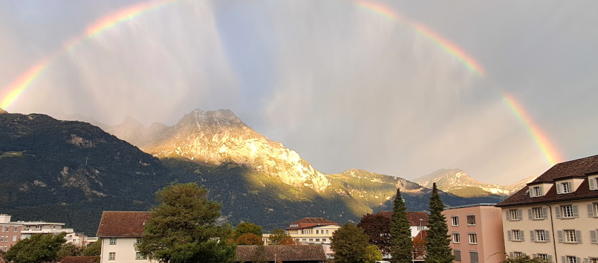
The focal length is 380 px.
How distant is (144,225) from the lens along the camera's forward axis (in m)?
50.2

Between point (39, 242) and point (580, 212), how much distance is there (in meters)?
91.2

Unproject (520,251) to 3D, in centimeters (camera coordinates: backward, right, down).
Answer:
(-4648, 2586, 1403)

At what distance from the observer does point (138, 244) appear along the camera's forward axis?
152ft

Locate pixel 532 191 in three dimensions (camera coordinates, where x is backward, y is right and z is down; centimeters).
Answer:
(-4578, 2694, 699)

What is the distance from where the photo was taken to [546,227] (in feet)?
141

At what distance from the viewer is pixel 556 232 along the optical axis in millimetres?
41409

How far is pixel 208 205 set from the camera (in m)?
48.9

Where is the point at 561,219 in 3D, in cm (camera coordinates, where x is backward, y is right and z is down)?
(-4075, 2686, 898)

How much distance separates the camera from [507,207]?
4907cm

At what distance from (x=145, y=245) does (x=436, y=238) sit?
39.0m

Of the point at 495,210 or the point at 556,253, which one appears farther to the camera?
the point at 495,210

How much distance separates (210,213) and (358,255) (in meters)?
25.5

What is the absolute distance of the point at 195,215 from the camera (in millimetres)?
46786

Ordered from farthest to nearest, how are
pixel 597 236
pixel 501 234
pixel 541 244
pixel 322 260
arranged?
pixel 322 260, pixel 501 234, pixel 541 244, pixel 597 236

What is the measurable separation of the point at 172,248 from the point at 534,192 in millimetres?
42363

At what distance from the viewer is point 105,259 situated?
53.2m

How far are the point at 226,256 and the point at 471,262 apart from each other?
34.3 m

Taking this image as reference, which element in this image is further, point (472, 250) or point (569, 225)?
point (472, 250)

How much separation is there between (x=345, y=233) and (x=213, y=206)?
23.9m

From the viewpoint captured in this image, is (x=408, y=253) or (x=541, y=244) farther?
(x=408, y=253)

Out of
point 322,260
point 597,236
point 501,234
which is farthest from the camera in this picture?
point 322,260

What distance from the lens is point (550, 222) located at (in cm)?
4242
